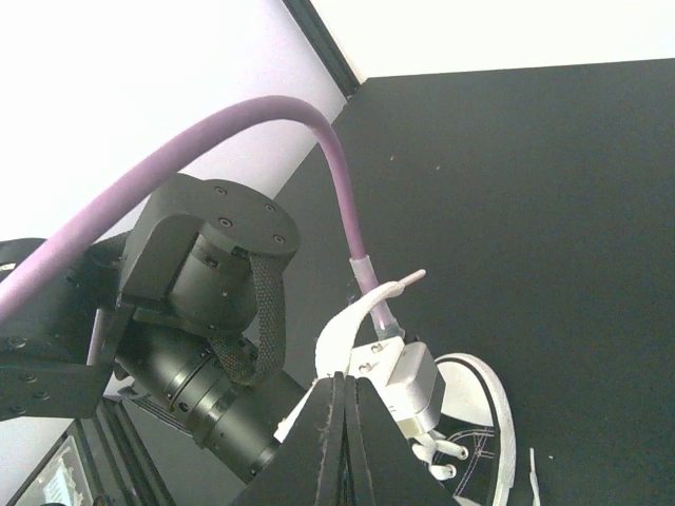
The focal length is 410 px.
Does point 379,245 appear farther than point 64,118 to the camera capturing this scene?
No

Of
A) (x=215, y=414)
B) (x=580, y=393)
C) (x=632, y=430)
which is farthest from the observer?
(x=580, y=393)

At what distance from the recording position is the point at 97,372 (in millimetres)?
183

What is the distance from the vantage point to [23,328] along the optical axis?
167 mm

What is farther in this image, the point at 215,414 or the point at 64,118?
the point at 64,118

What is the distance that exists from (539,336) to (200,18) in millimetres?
645

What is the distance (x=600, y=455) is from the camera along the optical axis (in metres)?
0.29

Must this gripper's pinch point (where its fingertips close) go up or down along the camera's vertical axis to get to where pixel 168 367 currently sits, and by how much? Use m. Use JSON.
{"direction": "down", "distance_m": 0.024}

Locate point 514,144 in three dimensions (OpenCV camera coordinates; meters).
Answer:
(0.218, -0.132, 0.494)

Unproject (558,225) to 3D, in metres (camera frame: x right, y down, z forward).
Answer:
(0.223, -0.029, 0.405)

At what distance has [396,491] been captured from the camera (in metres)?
0.05

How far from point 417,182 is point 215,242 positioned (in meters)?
0.42

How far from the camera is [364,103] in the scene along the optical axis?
2.409 feet

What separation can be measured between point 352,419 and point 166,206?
131 mm

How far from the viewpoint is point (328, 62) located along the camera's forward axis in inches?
30.64

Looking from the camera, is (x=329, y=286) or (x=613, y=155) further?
(x=329, y=286)

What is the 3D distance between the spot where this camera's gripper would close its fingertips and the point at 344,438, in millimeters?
28

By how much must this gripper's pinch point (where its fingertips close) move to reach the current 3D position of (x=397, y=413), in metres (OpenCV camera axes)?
(0.024, 0.033, 0.074)

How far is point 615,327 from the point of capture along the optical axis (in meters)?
0.33

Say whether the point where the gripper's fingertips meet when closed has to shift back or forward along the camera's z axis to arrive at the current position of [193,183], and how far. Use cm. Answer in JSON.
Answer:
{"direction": "forward", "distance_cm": 9.1}

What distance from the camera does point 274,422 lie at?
8.04 inches

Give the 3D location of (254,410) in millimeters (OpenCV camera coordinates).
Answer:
(-39, 78, 205)

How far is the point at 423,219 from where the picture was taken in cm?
50.6

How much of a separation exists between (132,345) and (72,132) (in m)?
0.49

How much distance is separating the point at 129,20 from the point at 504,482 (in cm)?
70.2

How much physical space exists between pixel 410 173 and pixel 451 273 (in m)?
0.18

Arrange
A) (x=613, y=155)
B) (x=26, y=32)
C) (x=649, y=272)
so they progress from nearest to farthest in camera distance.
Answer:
(x=649, y=272) → (x=613, y=155) → (x=26, y=32)
